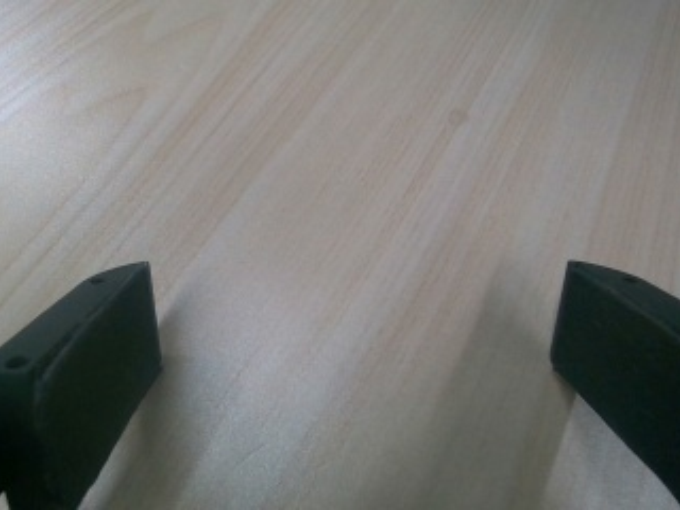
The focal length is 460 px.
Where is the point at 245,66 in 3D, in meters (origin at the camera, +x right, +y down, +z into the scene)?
(-0.031, -0.060, 0.146)

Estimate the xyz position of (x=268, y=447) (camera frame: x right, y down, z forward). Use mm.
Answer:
(-15, 40, 95)

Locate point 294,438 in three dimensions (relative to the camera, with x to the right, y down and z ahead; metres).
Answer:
(-0.010, 0.038, 0.096)

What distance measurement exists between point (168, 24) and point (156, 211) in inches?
3.00

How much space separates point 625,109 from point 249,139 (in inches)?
4.56

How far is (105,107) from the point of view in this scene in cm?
13.5

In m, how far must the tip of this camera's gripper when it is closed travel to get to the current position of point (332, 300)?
0.006

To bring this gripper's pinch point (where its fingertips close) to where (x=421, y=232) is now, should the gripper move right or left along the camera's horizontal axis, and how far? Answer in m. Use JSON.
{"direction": "right", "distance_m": 0.019}

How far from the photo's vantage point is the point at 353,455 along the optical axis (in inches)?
3.75

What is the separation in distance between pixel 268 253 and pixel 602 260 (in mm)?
85

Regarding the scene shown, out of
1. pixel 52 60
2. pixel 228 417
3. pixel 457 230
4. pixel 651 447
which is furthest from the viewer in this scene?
pixel 52 60

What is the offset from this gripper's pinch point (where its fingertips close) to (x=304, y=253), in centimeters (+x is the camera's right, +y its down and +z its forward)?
(-1.1, -0.8, 0.2)

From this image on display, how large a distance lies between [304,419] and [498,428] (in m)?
0.041

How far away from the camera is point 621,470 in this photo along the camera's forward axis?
0.098 metres

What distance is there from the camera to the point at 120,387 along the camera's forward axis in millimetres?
72

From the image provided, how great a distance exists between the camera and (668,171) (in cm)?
13.6

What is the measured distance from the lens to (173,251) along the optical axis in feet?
0.374

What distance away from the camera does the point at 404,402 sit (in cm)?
10.1

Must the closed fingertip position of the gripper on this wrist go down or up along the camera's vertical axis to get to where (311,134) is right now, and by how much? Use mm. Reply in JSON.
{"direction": "up", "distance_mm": 43}

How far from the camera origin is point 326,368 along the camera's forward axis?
10.3 centimetres

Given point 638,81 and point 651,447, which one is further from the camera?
point 638,81

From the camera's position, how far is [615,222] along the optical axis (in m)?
0.127

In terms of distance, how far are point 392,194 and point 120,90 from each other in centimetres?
9.0

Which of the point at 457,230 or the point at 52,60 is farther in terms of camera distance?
the point at 52,60

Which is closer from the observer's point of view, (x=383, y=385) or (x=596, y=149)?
(x=383, y=385)

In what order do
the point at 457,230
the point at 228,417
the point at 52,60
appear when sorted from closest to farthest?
the point at 228,417
the point at 457,230
the point at 52,60
